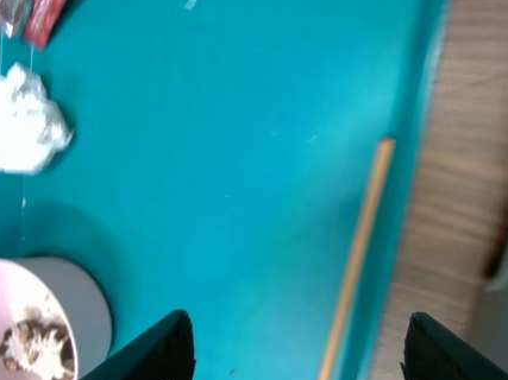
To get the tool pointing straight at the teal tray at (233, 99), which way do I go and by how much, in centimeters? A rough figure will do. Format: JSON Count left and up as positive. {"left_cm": 4, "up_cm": 2}
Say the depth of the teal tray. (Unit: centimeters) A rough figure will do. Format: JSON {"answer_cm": 25}
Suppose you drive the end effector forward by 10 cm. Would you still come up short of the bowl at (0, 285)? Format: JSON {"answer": true}
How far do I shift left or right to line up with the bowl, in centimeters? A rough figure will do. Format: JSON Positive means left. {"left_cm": 22}
